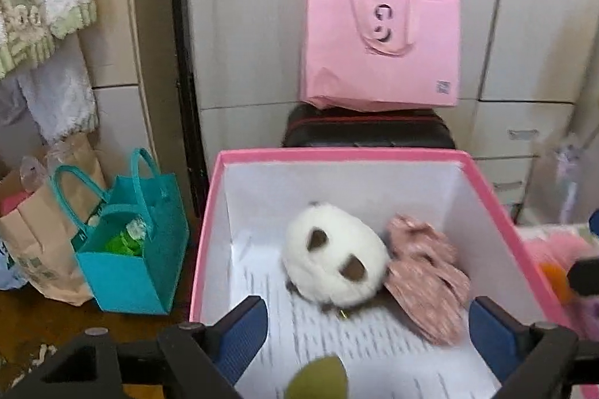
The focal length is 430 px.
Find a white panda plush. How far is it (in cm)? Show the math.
Location: (334, 260)
Opposite edges: (285, 241), (385, 274)
Size in the image = √((385 − 285)² + (274 − 241)²) = 105 px
Actual size ≈ 8.0 cm
Distance from the camera = focal length × actual size ÷ size in the image = 430 × 8.0 ÷ 105 = 32.8 cm
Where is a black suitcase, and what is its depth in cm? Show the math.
Location: (312, 127)
Opposite edges: (287, 125), (447, 127)
Size in the image = √((447 − 287)² + (127 − 125)²) = 160 px
Actual size ≈ 34.0 cm
Distance from the camera = focal length × actual size ÷ size in the image = 430 × 34.0 ÷ 160 = 91.4 cm
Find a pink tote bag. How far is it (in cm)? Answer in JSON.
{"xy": [382, 44], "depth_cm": 81.1}
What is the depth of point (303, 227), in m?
0.321
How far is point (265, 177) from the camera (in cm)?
33.9
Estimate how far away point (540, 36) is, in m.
0.992
